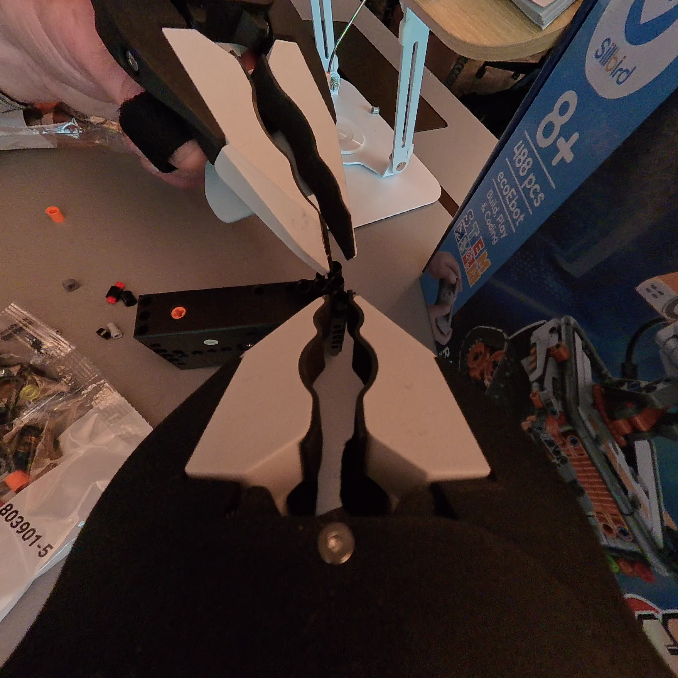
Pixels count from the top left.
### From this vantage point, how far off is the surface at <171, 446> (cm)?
6.9

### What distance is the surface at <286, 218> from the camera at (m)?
0.132

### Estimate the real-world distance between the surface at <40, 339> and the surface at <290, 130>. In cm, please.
18.3

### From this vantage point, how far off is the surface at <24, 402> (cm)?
16.6

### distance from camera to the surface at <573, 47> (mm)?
125

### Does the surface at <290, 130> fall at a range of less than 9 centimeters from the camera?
no

